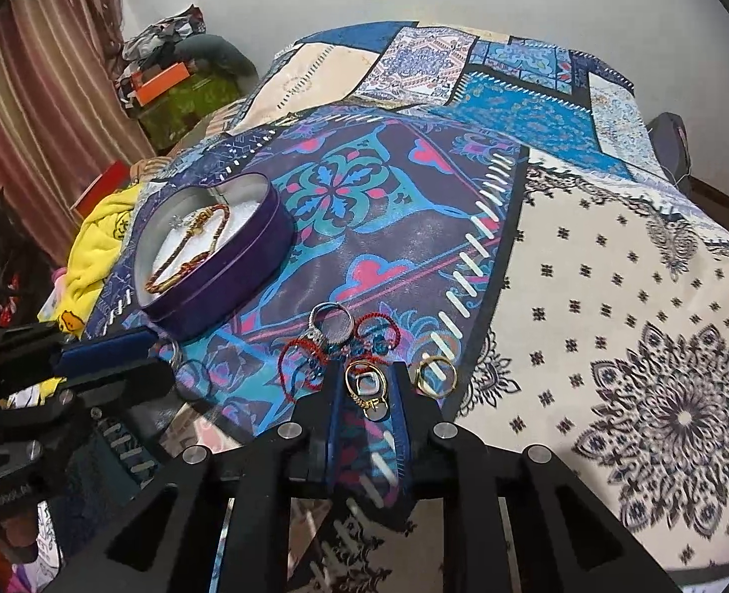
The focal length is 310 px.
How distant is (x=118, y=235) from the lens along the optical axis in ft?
1.269

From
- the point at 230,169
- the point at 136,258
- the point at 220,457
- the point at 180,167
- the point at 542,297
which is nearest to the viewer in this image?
the point at 220,457

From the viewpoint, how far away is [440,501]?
0.093 m

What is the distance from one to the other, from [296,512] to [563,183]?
216 millimetres

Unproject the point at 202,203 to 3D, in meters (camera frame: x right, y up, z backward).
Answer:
(-0.109, 0.063, -0.181)

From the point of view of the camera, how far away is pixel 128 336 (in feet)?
0.365

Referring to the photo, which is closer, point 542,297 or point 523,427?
point 523,427

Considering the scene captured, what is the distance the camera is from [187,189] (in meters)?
0.178

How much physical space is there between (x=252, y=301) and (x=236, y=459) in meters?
0.098

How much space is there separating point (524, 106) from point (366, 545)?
0.524 meters

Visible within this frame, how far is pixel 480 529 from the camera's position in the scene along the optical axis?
0.148 feet

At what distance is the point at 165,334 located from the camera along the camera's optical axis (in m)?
0.152

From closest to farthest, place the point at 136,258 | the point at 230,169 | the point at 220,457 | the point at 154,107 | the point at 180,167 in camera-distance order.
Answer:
1. the point at 220,457
2. the point at 136,258
3. the point at 230,169
4. the point at 180,167
5. the point at 154,107

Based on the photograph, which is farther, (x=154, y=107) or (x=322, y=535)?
(x=154, y=107)

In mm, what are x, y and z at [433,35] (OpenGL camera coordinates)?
(144, 535, -453)

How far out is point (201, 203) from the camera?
182 millimetres

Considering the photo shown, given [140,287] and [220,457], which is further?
[140,287]

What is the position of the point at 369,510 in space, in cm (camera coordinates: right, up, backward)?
(0.2, -7.8, -9.3)

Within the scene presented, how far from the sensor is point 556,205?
13.8 cm

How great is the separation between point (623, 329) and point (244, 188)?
0.221m

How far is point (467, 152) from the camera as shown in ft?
0.576

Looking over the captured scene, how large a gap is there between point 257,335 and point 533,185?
6.66 inches

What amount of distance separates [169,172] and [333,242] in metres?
0.355
